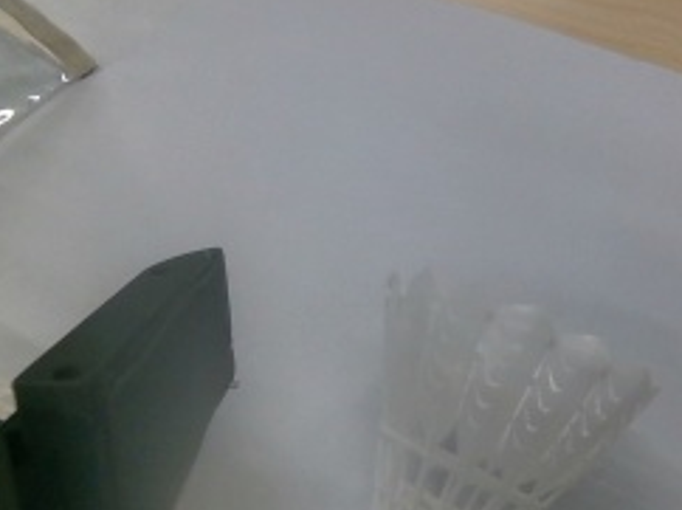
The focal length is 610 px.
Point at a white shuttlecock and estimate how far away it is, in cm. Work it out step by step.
Pixel: (511, 401)
Edge pixels: (381, 424), (598, 456)
Span in pixels = sqrt((598 - 381)**2 + (456 - 424)**2) = 219 px
Real span ~ 4.4 cm
Distance from the camera = focal length * real span / span in pixels = 610 * 4.4 / 219 = 12.3 cm
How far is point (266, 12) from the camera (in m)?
0.27
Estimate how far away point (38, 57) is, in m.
0.26
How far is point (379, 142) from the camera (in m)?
0.22
